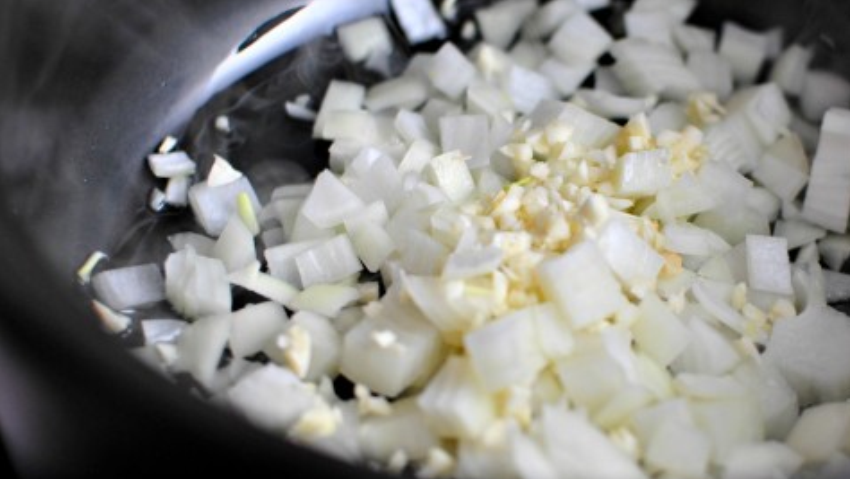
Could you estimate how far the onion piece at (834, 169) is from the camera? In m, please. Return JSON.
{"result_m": 0.348}
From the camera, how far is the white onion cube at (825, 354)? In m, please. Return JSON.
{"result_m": 0.315}
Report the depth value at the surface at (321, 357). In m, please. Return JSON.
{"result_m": 0.308}
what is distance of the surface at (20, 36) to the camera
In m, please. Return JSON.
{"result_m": 0.311}
